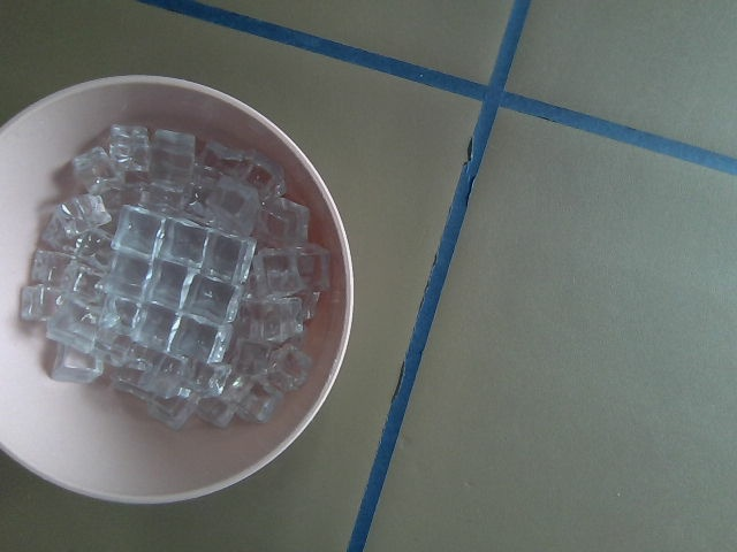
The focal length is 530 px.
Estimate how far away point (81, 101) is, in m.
0.256
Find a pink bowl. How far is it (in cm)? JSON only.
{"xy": [88, 437], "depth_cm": 28.8}
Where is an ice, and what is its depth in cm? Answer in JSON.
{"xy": [75, 367], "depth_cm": 30.0}
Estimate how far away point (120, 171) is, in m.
0.293
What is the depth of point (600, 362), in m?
0.338
